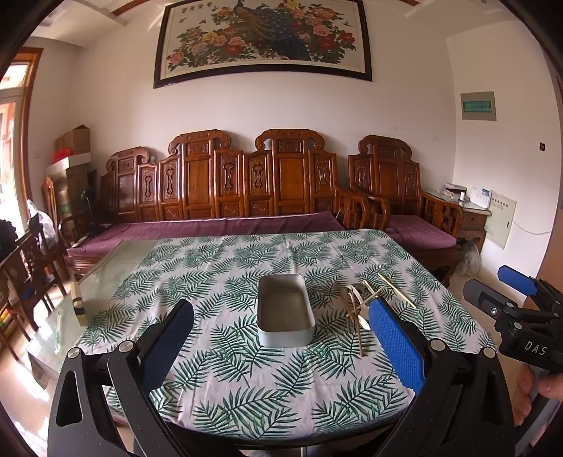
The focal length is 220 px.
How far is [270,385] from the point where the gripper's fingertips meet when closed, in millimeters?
316

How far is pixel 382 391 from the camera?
301mm

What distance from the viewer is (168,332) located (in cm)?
8.3

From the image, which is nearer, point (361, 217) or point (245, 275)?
point (245, 275)

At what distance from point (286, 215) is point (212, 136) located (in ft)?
2.733

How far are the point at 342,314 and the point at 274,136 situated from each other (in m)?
1.376

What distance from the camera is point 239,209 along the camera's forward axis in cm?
158.4

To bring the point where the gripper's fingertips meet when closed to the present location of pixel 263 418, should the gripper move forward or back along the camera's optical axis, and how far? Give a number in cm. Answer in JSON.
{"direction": "forward", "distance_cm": 14.1}

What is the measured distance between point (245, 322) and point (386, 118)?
184.7cm

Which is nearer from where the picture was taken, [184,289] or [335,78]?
[184,289]

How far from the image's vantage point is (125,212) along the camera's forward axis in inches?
59.96

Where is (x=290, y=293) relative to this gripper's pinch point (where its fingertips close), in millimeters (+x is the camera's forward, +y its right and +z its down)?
(466, 25, 117)

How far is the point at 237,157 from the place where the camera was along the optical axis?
4.958ft

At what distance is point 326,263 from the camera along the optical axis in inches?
29.46

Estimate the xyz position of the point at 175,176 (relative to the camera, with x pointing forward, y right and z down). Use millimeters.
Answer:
(1510, -835, -494)

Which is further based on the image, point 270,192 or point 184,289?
point 270,192

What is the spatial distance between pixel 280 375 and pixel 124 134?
6.884 feet

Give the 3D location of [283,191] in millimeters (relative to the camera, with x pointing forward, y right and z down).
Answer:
(1576, 14, -352)

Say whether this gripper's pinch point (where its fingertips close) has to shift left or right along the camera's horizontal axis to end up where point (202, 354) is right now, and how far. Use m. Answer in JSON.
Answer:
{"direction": "left", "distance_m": 0.169}

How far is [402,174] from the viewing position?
1576 millimetres

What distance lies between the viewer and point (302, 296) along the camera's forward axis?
22.85 inches

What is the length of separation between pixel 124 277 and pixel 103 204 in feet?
4.723

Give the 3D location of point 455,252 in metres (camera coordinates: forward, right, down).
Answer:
(1.150, 1.217, 0.092)

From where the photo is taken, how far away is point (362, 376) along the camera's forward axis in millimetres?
343

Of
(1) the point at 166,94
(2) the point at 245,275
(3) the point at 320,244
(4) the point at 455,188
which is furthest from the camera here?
(4) the point at 455,188

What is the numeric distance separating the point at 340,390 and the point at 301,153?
152.0 cm

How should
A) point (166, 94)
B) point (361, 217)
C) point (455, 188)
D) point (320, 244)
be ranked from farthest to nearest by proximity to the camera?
1. point (455, 188)
2. point (166, 94)
3. point (361, 217)
4. point (320, 244)
